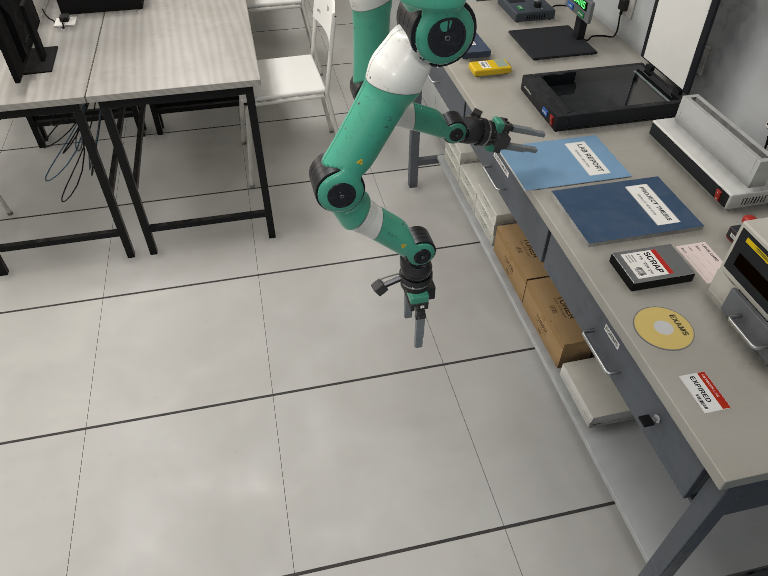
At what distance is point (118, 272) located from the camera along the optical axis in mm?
2626

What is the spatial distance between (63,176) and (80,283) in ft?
2.761

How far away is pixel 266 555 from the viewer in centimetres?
178.7

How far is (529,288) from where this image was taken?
217.2cm

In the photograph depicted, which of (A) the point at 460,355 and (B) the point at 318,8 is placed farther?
(B) the point at 318,8

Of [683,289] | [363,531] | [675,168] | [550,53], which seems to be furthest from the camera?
[550,53]

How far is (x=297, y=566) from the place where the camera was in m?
1.765

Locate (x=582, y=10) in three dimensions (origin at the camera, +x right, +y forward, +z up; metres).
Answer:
(0.676, 2.135, 0.945)

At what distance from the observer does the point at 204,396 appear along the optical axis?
2178 mm

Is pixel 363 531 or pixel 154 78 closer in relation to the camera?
pixel 363 531

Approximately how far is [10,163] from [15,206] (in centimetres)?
40.2

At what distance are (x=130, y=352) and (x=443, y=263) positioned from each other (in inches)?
50.77

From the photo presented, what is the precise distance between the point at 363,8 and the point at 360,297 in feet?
4.598

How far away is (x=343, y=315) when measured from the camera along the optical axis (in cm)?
245.5

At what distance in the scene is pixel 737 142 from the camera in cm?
154.4

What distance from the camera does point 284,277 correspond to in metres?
2.608

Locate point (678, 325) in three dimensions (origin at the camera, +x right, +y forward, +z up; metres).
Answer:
(0.599, 1.275, -0.076)

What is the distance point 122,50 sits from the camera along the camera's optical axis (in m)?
2.428

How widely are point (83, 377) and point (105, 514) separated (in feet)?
1.847

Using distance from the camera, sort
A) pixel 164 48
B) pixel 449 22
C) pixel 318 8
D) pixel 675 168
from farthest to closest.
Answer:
pixel 318 8
pixel 164 48
pixel 675 168
pixel 449 22

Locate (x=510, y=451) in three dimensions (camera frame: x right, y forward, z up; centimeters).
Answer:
(40.9, 202.8, -52.9)

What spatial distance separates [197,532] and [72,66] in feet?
5.670
